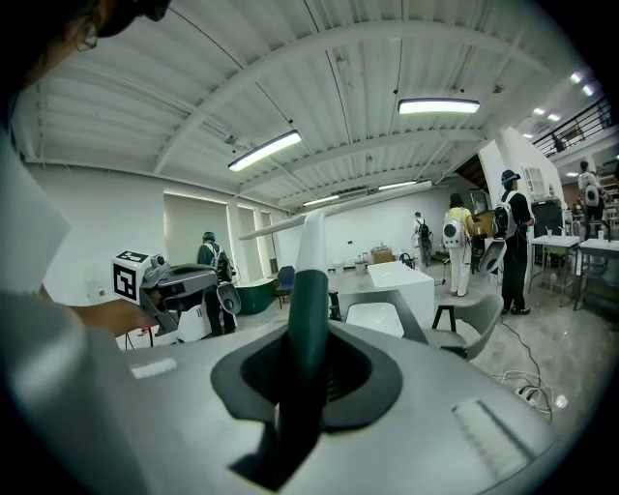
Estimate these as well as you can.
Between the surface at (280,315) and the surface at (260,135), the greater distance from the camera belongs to the surface at (280,315).
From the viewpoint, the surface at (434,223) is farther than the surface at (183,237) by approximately 202 cm.
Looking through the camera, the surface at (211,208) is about 304 cm away.
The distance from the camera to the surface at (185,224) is 238 cm.
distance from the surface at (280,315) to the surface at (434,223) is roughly 581 cm
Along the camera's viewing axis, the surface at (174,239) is 213 cm out.
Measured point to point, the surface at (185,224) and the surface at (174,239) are 39 cm apart.
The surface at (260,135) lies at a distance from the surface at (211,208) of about 211 cm.
